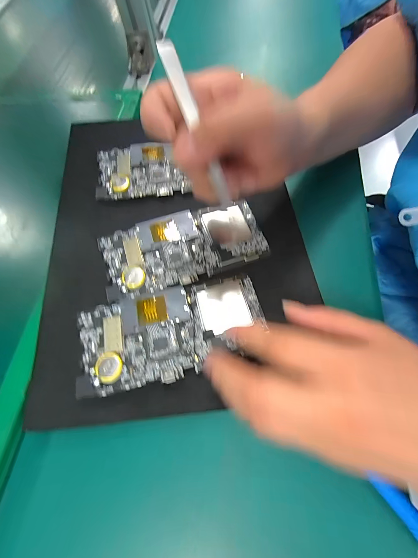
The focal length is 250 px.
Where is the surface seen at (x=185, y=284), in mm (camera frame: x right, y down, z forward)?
(-22, 5, 226)

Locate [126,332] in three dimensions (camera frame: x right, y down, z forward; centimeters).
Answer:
(-6.9, 4.5, 20.7)

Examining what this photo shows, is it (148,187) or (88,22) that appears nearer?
(148,187)

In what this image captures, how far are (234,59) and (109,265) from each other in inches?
54.25

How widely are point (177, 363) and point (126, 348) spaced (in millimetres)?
44

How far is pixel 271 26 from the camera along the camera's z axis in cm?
98.8

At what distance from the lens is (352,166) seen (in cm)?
26.8

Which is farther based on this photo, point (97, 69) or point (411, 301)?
point (97, 69)

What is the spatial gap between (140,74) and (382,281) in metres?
0.48

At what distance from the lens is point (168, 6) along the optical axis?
69.7 centimetres

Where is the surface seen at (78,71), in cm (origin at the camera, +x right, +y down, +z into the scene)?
(-52.8, -84.2, 100.3)

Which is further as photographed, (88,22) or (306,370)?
(88,22)

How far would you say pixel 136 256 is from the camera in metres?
0.23

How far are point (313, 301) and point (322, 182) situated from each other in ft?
0.46

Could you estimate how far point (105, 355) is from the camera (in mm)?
198

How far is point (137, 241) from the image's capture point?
0.24 metres

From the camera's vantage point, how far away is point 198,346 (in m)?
0.20

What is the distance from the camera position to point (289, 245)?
25.1 cm

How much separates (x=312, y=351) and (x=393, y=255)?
217 mm

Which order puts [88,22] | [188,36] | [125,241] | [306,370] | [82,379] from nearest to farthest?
[306,370]
[82,379]
[125,241]
[88,22]
[188,36]

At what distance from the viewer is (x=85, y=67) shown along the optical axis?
0.99 meters

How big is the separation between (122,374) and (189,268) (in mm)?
105

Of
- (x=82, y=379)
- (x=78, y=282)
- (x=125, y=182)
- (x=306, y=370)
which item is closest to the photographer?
(x=306, y=370)
